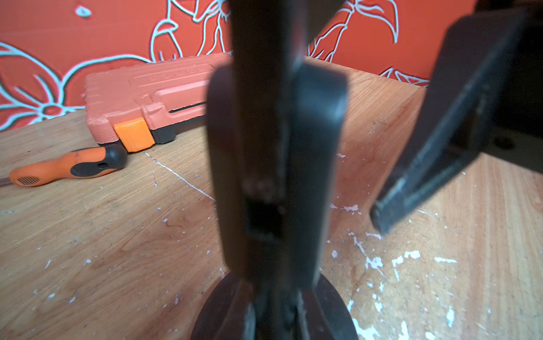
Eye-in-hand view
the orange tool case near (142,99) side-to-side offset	left 185 millimetres
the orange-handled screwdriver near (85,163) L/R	left
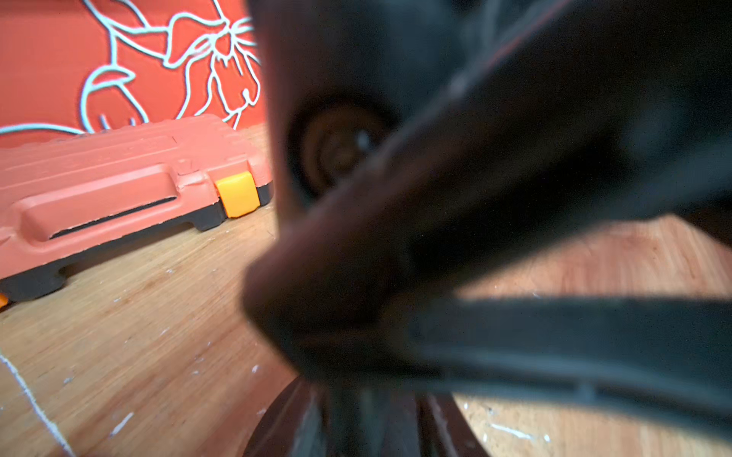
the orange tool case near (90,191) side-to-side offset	left 238 millimetres
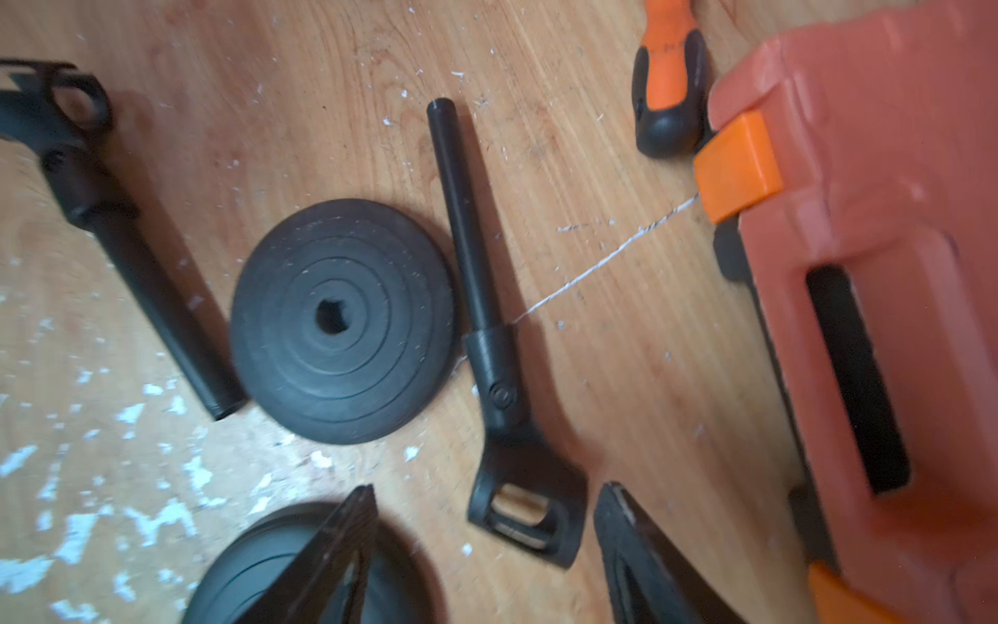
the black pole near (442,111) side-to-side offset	left 26 millimetres
